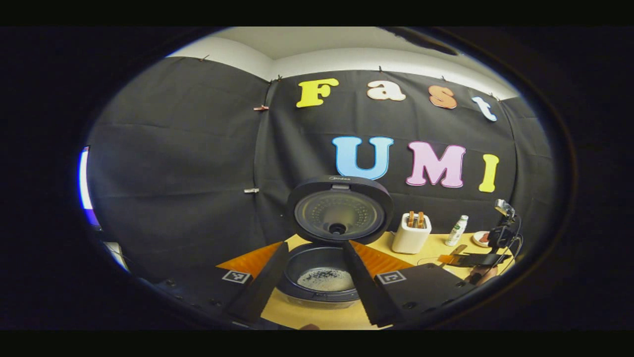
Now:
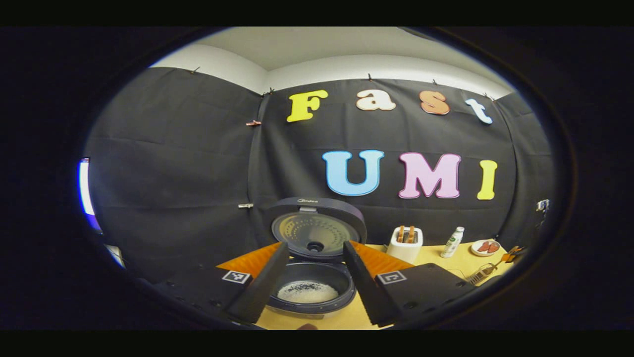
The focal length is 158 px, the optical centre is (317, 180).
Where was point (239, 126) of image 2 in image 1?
[247, 111]
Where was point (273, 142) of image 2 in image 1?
[282, 126]
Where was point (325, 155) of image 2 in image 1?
[335, 140]
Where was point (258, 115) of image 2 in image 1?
[266, 100]
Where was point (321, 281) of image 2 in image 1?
[339, 268]
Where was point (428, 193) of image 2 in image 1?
[433, 181]
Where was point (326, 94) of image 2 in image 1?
[336, 82]
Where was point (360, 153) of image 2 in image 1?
[370, 140]
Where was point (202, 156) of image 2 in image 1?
[209, 141]
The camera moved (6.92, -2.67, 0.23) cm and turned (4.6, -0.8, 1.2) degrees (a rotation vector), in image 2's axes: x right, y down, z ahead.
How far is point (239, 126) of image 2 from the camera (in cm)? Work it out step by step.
In image 1: (247, 111)
Lens distortion: too large to triangulate
Estimated depth ≈ 98.5 cm
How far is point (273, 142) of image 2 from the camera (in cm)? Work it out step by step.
In image 1: (282, 126)
Lens distortion: too large to triangulate
Estimated depth ≈ 105.3 cm
